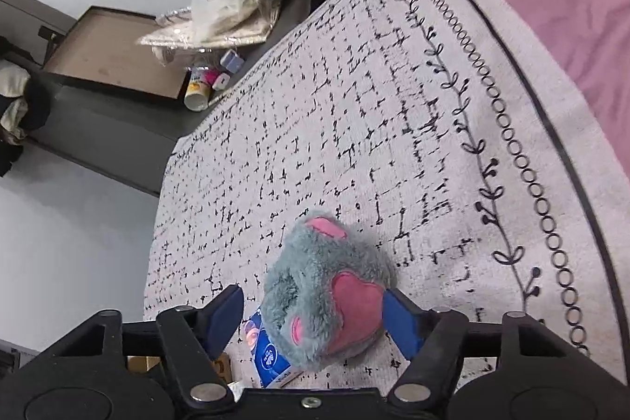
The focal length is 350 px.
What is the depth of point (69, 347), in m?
0.066
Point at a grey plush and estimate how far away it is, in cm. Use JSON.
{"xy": [297, 285], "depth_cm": 19.4}
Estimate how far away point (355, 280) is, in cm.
19.2
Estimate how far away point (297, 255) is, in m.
0.200
